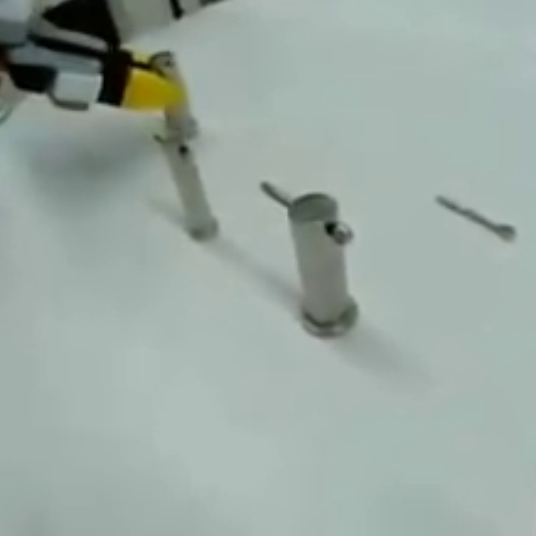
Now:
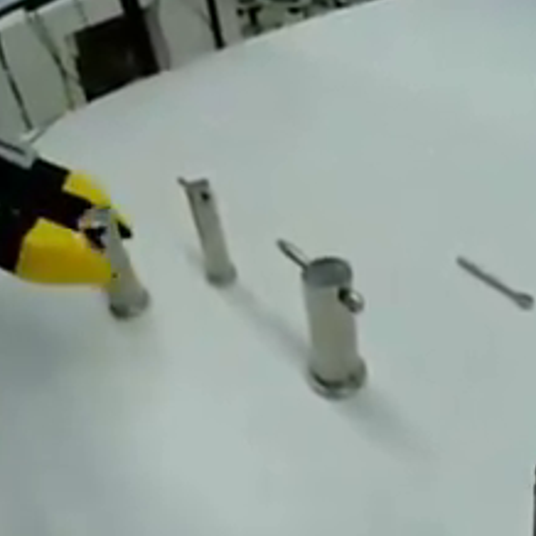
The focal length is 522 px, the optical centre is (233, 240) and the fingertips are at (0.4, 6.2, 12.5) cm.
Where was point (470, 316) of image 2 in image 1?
[454, 249]
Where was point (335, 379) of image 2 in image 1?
[327, 319]
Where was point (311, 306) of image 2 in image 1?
[298, 244]
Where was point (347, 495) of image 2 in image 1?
[349, 432]
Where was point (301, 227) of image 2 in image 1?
[282, 171]
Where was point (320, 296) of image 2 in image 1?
[307, 231]
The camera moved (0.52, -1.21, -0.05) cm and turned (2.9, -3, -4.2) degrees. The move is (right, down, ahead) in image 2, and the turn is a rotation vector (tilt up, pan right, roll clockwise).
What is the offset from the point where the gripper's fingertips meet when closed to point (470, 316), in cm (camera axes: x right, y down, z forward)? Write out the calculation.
In image 1: (454, 249)
Lens distortion: too large to triangulate
Depth by eye ≈ 24.1 cm
Right of the camera ≈ 11.9 cm
Down from the camera ≈ 3.8 cm
Offset = (right, down, depth) − fingertips = (11.9, 3.8, 24.1) − (0.4, 6.2, 12.5) = (11.5, -2.4, 11.6) cm
Between the fingers? no
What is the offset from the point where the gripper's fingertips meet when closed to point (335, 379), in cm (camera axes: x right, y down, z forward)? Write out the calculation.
In image 1: (327, 319)
Lens distortion: too large to triangulate
Depth by eye ≈ 22.0 cm
Right of the camera ≈ 4.5 cm
Down from the camera ≈ 6.1 cm
Offset = (right, down, depth) − fingertips = (4.5, 6.1, 22.0) − (0.4, 6.2, 12.5) = (4.1, -0.1, 9.5) cm
Between the fingers? no
